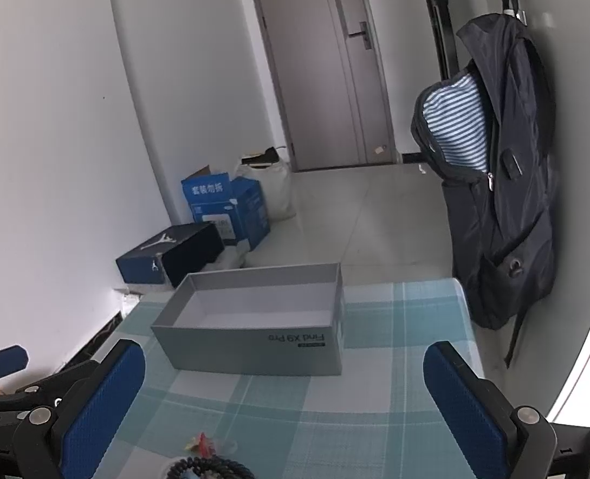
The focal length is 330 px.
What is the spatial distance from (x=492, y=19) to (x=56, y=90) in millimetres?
1231

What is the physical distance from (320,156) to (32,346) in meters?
2.276

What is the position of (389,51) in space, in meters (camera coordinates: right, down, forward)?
(0.667, -1.314, 2.001)

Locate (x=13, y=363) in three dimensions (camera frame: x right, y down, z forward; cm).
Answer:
(-20.2, 8.8, 16.4)

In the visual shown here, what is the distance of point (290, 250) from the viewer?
4.802ft

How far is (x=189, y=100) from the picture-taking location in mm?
1567

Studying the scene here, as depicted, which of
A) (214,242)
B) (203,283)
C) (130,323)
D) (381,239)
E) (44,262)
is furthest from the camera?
(381,239)

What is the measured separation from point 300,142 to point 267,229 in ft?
3.777

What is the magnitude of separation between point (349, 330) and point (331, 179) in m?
2.025

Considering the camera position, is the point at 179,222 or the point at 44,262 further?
the point at 179,222

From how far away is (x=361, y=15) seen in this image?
1941 mm

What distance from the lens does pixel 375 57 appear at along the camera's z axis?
2.065 metres

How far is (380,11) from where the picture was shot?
187.6 centimetres

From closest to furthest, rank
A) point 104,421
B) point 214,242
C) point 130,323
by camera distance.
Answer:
1. point 104,421
2. point 130,323
3. point 214,242

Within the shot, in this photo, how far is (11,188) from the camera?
736 mm

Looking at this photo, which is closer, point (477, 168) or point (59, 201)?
point (477, 168)

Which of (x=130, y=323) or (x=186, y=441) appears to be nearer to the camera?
(x=186, y=441)

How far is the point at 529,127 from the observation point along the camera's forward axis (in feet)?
1.076

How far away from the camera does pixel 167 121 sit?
4.665ft

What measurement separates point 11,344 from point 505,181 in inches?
49.05

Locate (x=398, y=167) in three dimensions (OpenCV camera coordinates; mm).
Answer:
(738, -515, 2265)

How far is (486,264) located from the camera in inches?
16.40

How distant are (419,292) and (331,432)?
7.59 inches
